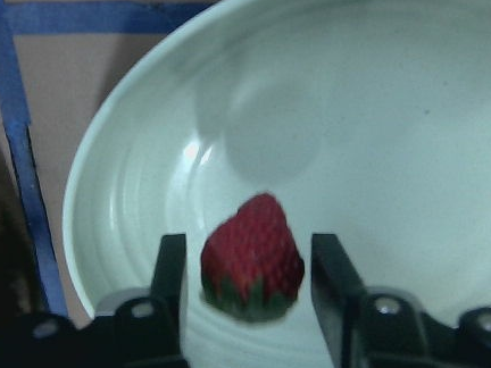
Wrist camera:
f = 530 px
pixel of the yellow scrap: No yellow scrap in this image.
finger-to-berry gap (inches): 0.7
